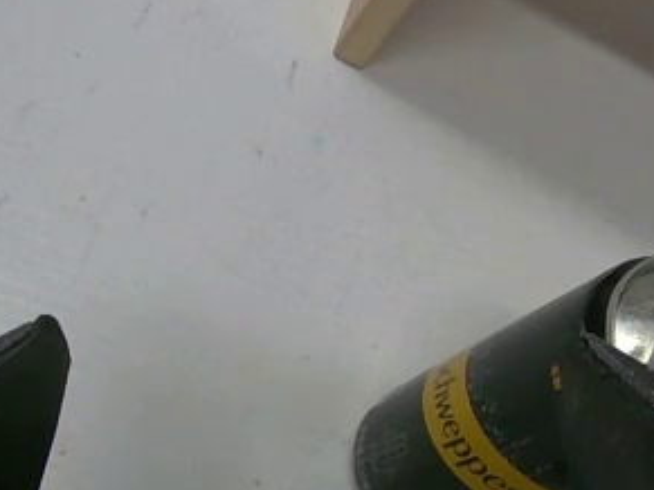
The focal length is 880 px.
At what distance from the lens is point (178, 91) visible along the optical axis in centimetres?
34.4

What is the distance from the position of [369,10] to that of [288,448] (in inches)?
6.83

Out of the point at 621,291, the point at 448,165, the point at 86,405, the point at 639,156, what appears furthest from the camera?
the point at 639,156

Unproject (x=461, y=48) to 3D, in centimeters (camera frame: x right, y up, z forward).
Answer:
(6.3, 9.2, 41.2)

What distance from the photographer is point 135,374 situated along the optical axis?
0.969 ft

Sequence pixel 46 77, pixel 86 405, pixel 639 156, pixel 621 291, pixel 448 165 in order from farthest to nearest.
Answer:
pixel 639 156 > pixel 448 165 > pixel 46 77 > pixel 86 405 > pixel 621 291

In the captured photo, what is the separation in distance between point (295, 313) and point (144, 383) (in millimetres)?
62

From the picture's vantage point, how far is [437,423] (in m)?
0.253

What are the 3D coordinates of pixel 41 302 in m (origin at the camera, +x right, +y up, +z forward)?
(-0.095, -0.019, 0.293)

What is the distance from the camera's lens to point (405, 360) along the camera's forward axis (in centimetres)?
33.7

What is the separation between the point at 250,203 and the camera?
33.7cm

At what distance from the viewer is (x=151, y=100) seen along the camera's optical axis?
1.110ft

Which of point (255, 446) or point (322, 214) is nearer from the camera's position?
point (255, 446)

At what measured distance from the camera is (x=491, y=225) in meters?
0.378

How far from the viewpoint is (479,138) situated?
395mm

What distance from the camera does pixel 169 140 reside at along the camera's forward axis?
0.334 metres

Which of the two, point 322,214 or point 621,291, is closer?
point 621,291

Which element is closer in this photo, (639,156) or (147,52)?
(147,52)

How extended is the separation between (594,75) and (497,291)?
14.3 centimetres

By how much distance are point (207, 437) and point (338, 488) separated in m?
0.050

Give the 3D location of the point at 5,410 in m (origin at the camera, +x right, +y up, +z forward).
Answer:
(-0.046, -0.024, 0.126)

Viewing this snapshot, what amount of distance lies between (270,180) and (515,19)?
17.0cm

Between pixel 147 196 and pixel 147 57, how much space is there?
0.197 ft
